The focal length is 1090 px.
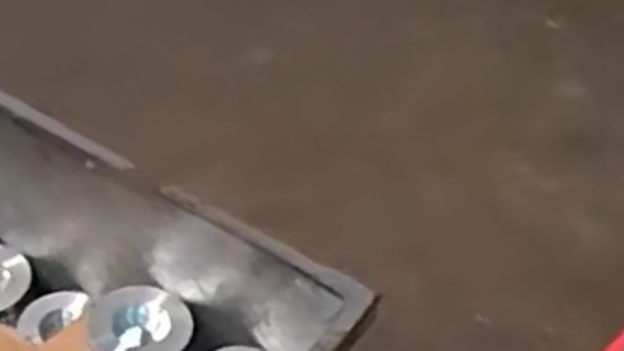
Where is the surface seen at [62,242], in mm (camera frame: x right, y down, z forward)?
(-307, 82, 1326)

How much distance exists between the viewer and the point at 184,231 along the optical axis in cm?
116.9

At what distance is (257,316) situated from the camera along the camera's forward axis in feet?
3.784

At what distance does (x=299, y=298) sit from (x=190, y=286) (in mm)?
162

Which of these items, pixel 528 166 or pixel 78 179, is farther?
pixel 528 166

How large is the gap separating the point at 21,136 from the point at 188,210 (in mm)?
231

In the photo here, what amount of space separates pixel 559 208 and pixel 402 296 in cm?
39.6

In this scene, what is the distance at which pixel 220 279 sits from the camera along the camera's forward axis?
1167 mm

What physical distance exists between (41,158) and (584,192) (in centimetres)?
148.6

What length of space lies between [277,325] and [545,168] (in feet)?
4.742

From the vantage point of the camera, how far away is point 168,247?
1.204 meters

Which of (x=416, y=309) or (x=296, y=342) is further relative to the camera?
(x=416, y=309)

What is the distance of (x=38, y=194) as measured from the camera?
1.287m

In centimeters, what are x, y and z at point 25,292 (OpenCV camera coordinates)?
(-35.9, 14.6, 134.4)

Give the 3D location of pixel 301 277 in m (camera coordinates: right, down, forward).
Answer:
(-0.011, 0.101, 1.074)

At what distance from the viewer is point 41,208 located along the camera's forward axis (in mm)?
1302

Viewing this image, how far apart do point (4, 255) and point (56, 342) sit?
6.39 inches

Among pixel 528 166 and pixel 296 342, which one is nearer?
pixel 296 342

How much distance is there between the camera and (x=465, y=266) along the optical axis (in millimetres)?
2463

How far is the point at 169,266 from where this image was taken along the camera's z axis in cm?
121.9

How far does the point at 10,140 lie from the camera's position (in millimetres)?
1239
